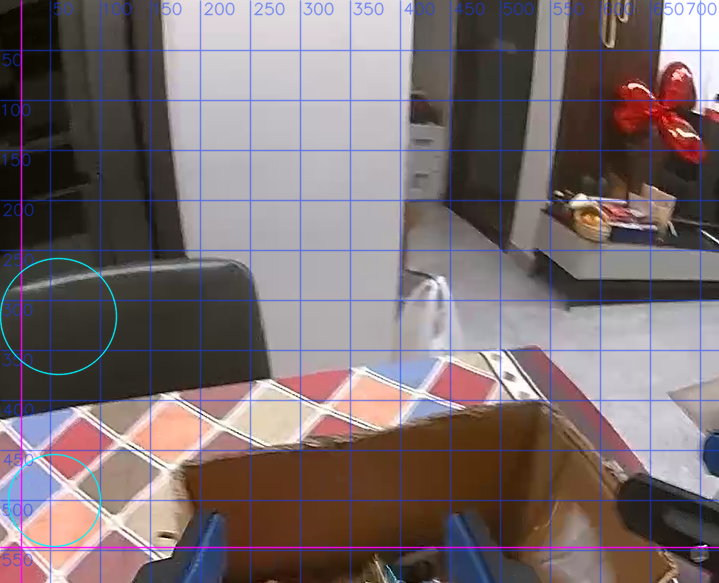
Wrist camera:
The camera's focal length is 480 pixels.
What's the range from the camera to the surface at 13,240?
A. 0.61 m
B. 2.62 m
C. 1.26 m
B

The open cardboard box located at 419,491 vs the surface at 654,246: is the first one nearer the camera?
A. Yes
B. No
A

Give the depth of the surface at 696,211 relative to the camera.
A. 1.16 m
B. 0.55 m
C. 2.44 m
C

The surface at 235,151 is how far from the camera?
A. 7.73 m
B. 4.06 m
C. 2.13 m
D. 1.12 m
D

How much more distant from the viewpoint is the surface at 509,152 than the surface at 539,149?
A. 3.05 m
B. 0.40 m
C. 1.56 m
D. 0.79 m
B

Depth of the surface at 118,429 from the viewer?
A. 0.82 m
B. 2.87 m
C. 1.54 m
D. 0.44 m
D

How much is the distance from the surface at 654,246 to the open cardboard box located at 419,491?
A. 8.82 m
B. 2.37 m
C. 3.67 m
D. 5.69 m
B

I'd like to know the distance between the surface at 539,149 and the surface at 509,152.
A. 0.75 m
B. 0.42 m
B

